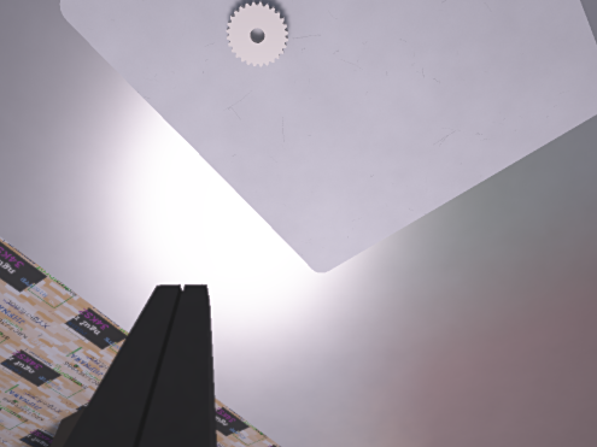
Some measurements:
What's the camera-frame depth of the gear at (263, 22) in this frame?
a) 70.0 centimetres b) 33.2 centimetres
b) 33.2 centimetres

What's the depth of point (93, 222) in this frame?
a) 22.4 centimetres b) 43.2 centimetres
b) 43.2 centimetres

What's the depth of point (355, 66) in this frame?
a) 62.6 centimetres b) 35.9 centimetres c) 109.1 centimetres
b) 35.9 centimetres

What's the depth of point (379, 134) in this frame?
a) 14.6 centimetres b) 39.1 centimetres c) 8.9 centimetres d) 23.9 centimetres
b) 39.1 centimetres

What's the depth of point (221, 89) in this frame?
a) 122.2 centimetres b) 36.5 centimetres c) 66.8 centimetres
b) 36.5 centimetres

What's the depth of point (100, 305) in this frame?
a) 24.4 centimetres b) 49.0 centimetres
b) 49.0 centimetres

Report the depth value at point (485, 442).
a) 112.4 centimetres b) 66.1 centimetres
b) 66.1 centimetres

